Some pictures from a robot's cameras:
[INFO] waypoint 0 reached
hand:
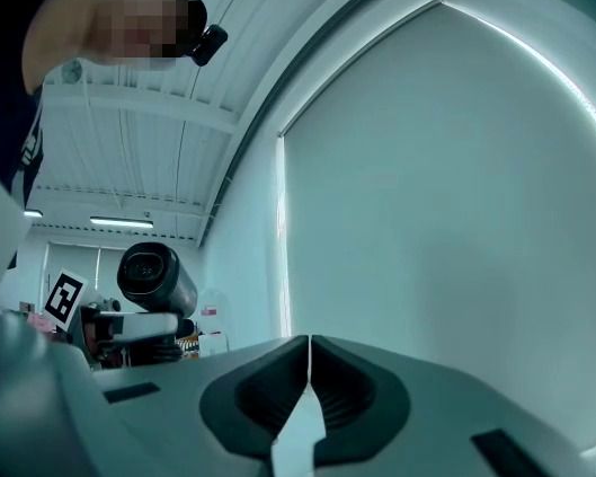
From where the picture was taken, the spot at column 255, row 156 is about 1.49 m away.
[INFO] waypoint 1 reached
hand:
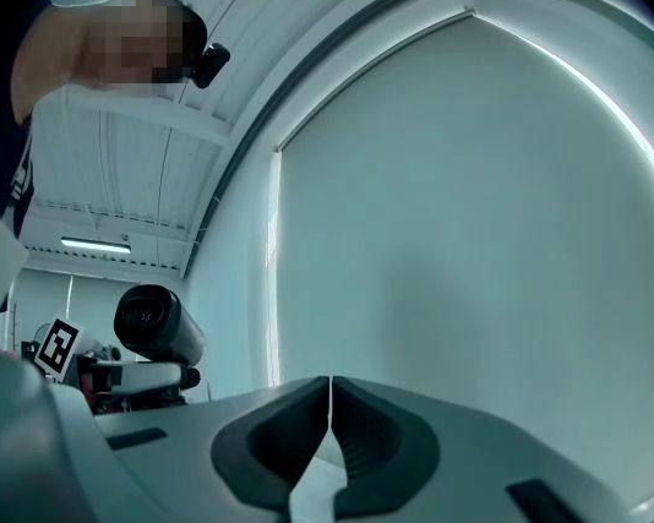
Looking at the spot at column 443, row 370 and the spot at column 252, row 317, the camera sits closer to the spot at column 443, row 370.
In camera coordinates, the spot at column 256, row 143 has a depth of 1.35 m.
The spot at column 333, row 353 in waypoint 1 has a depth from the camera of 0.64 m.
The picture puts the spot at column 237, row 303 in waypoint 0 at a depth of 1.40 m.
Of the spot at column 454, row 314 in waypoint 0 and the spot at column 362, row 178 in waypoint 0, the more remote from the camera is the spot at column 362, row 178 in waypoint 0.
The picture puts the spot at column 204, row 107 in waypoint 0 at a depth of 1.33 m.
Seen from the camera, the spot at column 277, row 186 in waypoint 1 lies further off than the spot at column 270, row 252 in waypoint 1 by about 0.20 m.
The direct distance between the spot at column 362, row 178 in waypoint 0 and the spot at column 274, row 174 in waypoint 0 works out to 0.75 m.
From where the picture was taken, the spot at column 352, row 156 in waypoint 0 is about 0.80 m away.
